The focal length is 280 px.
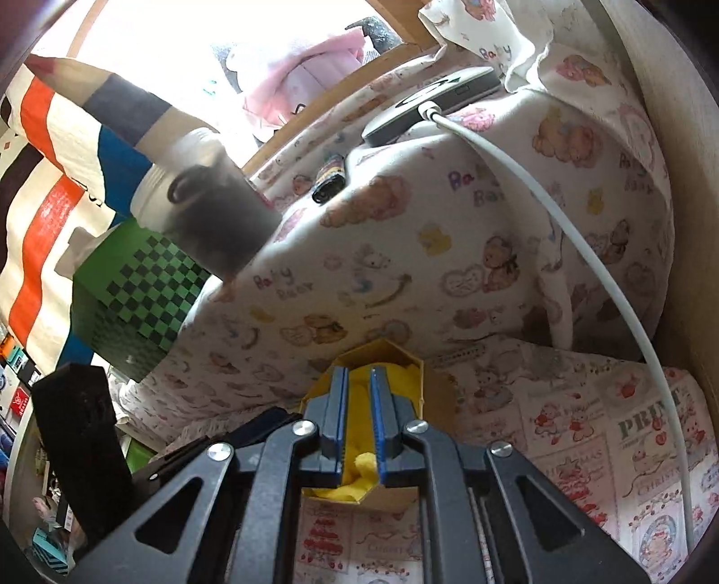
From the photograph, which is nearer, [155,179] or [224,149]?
[155,179]

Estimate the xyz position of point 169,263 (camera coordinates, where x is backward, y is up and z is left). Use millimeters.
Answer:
(-255, 44, 212)

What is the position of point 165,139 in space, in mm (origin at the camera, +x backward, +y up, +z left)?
(-135, 117, 138)

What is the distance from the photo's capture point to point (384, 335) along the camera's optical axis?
201 mm

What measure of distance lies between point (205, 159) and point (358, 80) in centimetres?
16.3

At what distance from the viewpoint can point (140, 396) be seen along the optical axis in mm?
392

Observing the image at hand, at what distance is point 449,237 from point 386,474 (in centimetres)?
11.7

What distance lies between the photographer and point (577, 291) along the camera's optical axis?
0.15 metres

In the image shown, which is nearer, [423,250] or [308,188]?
[423,250]

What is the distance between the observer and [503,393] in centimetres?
15.8

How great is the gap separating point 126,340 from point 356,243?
25.9cm

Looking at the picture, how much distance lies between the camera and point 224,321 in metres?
0.21

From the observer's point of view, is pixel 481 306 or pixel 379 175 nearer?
pixel 379 175

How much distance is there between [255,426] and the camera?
0.17 metres

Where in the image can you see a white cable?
(584, 252)

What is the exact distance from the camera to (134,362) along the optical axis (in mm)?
244

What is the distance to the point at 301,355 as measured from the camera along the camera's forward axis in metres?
0.23

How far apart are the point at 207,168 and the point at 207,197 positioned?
0.02 metres
